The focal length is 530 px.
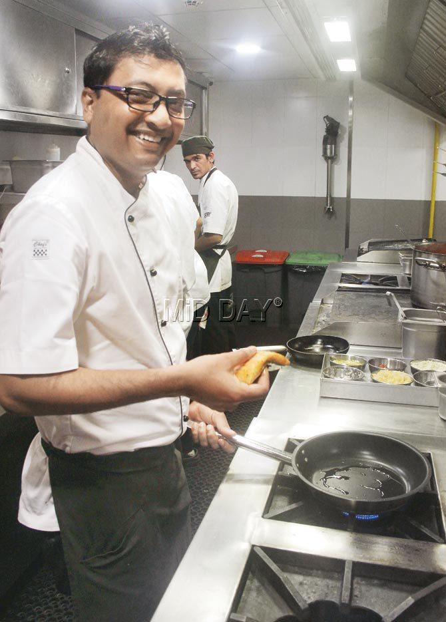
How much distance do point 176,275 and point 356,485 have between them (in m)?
0.73

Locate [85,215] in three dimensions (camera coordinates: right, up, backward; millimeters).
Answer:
(-302, 209, -1155)

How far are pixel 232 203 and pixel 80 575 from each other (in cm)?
382

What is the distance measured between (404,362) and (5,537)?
2.02 m

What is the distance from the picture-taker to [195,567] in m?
0.97

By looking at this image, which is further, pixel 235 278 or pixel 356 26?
pixel 235 278

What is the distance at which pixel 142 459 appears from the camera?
4.49ft

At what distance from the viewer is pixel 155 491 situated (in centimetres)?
143

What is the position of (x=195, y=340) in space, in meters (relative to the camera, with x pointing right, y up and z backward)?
(-0.23, -0.25, -4.39)

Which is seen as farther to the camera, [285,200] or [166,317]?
[285,200]

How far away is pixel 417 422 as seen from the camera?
5.20 ft

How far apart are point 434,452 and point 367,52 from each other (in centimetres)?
293

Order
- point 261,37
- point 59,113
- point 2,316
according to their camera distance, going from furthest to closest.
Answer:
1. point 261,37
2. point 59,113
3. point 2,316

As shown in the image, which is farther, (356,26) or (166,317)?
(356,26)

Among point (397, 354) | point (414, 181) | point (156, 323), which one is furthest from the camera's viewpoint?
point (414, 181)

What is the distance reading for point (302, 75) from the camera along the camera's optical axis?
231 inches

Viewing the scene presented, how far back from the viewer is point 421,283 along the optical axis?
2.67m

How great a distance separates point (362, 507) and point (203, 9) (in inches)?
141

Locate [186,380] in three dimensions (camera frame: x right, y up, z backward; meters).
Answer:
(-0.07, -0.14, -1.05)

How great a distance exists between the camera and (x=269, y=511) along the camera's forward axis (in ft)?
3.70

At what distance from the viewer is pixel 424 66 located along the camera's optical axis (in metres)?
3.12

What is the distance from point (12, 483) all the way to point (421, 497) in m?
2.27

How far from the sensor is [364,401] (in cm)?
176
